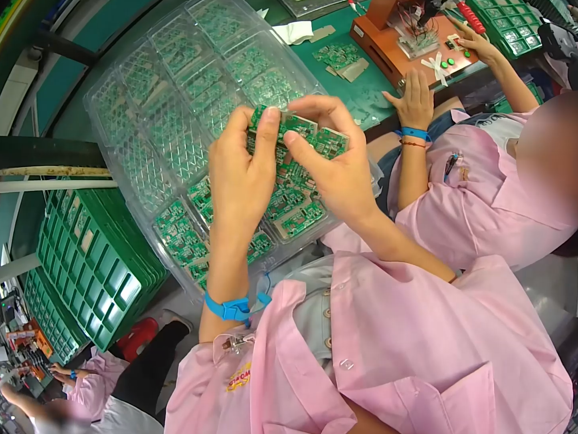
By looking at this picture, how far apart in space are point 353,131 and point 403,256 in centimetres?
13.7

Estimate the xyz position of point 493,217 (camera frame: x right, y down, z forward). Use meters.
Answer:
(0.294, -0.005, 0.266)

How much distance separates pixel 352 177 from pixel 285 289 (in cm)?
16.3

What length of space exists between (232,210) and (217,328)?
0.158 meters

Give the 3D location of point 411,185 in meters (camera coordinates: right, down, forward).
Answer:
(0.262, -0.071, 0.485)

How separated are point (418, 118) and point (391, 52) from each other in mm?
158

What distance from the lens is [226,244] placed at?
0.691ft

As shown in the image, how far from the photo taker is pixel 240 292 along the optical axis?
249 millimetres

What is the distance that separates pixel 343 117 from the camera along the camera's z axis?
187mm

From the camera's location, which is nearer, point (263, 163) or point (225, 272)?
point (263, 163)

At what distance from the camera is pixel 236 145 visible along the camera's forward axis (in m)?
0.182

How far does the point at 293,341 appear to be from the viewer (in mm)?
189

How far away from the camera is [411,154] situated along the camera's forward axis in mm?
475

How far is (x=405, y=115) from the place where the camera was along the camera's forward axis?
452 mm

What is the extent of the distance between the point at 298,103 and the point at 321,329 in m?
0.200

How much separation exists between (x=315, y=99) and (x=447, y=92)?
1409mm

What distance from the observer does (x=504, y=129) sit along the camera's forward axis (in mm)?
341

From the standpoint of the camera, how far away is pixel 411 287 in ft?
0.626

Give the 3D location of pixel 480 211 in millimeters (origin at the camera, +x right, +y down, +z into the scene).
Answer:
(282, -12, 285)
